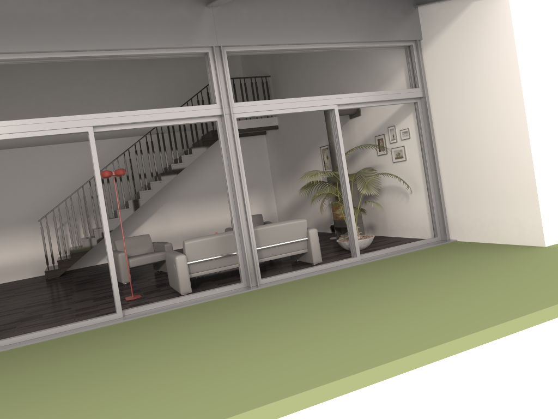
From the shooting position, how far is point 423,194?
779 cm

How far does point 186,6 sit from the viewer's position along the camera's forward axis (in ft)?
19.4

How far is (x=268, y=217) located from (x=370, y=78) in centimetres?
590

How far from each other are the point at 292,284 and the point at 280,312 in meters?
1.24

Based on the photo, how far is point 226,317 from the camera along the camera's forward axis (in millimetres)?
4862

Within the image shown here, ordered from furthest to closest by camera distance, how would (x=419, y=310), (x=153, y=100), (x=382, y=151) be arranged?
(x=153, y=100) > (x=382, y=151) > (x=419, y=310)

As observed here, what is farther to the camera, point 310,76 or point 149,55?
point 310,76

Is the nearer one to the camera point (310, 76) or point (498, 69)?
point (498, 69)

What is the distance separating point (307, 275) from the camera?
6260mm

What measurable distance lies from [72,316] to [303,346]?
3.73 meters

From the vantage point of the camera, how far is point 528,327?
3.60 meters

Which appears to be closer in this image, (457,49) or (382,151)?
(457,49)

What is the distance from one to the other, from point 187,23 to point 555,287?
485 cm

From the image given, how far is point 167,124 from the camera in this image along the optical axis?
5.88 meters

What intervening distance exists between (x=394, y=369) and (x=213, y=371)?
1260 mm

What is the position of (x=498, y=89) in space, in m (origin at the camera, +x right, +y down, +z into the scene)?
(2.80, -1.29, 6.16)

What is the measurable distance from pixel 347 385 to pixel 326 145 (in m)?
7.81

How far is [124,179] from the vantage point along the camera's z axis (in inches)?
474

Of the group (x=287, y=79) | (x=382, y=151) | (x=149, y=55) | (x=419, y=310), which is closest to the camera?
(x=419, y=310)

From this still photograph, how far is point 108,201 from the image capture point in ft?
38.9

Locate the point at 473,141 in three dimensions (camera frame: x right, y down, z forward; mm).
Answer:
(2687, -686, 6661)

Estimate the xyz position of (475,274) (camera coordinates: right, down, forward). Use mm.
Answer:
(2056, 875, 5039)

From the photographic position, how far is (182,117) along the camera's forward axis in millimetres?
5866
